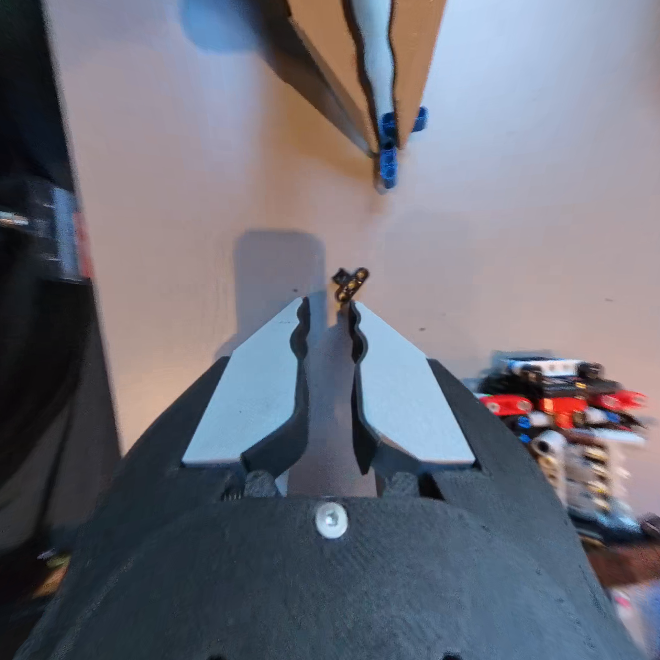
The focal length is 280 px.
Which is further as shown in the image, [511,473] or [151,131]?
[151,131]

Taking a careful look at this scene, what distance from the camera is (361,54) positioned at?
121 millimetres

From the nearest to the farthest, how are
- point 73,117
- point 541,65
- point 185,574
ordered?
point 185,574
point 73,117
point 541,65

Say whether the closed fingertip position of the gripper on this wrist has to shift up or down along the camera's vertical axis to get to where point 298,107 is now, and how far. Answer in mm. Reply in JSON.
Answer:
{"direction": "up", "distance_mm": 110}

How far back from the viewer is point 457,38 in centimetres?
16.4

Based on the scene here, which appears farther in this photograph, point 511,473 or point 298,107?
point 298,107

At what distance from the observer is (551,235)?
0.555ft

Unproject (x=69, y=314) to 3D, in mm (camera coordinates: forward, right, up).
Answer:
(208, -196, 11)

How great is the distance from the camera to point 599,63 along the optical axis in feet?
0.568

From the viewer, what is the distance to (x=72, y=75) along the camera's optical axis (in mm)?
141

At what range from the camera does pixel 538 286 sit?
168 mm

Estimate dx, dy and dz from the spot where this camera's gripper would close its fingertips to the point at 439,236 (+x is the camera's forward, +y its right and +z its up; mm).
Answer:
(9, 65, 41)

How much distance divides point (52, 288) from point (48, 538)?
0.682 ft

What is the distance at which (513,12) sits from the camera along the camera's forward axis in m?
0.168

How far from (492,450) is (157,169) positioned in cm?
19.0

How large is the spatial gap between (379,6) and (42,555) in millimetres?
467

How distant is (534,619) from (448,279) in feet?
0.484

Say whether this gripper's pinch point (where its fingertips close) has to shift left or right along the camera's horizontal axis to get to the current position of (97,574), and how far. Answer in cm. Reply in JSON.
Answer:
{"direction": "left", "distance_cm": 3.8}

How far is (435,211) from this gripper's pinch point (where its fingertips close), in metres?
0.083

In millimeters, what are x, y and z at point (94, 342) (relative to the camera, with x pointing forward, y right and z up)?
(231, -196, -11)

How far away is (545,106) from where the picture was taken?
0.556ft

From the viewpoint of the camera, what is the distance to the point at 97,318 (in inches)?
9.06

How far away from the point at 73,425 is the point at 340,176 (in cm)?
28.5

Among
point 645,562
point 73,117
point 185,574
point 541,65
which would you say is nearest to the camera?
point 185,574

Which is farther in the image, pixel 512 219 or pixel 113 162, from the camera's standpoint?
pixel 512 219

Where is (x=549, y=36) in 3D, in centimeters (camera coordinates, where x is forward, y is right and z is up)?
(17.0, 13.5, 18.0)

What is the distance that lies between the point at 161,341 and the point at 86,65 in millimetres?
146
